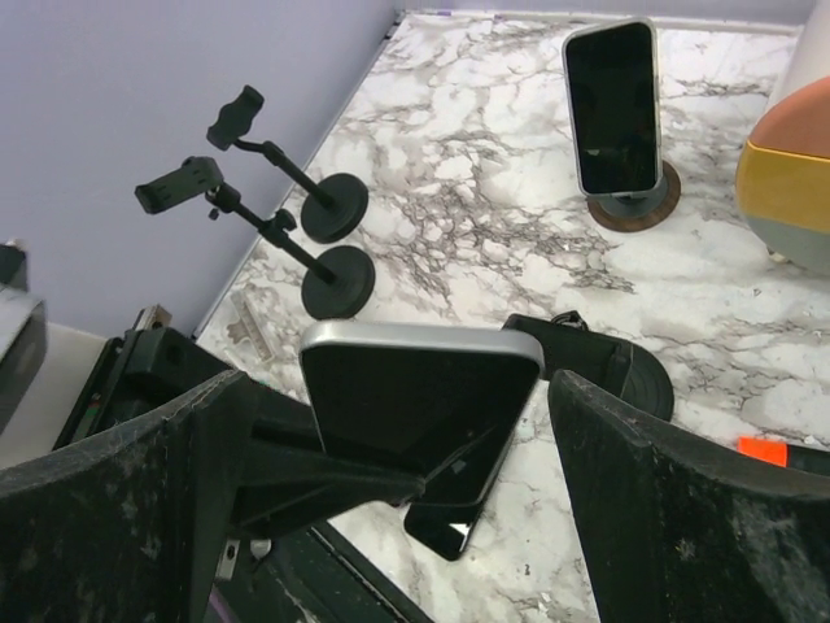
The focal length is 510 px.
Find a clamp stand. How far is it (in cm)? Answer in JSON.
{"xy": [335, 204], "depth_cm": 73.6}
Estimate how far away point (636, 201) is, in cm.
53.1
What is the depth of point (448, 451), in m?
0.197
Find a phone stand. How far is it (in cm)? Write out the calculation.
Location: (638, 213)
Opposite edges: (598, 222), (680, 183)
Span in the image = √((680 - 598)² + (222 - 183)²) = 91 px
Real span ≈ 9.0 cm
Distance = focal length × real span / span in the image = 510 × 9.0 / 91 = 50.4 cm
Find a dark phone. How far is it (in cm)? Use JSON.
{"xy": [442, 526], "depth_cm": 50.6}
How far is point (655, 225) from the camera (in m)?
0.524
